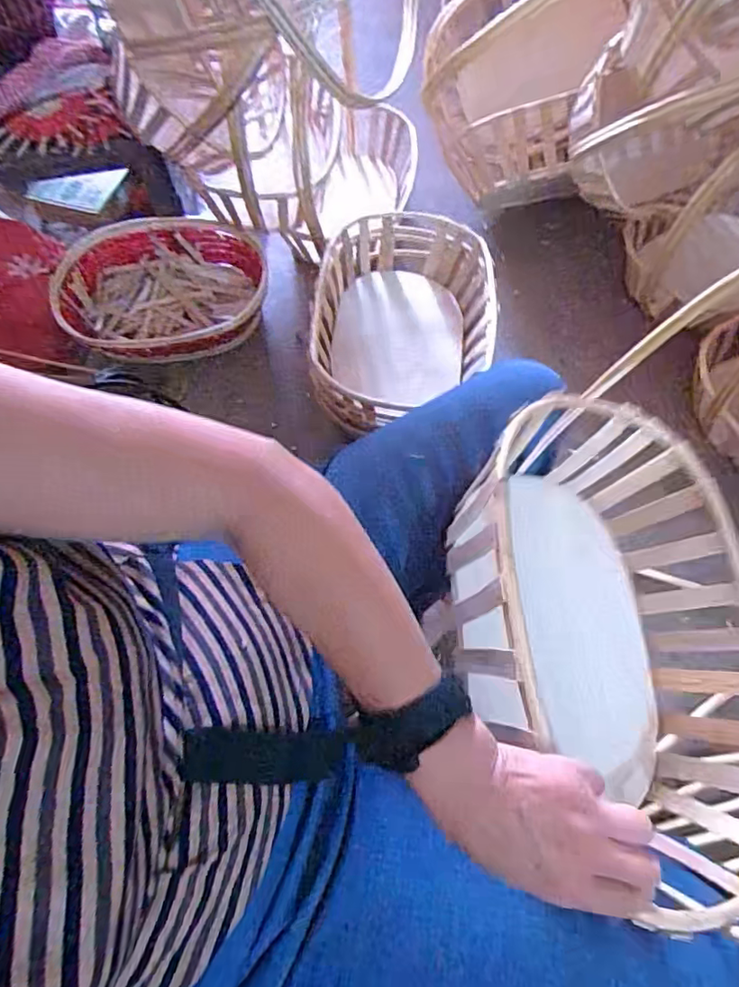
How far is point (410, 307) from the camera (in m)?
0.892
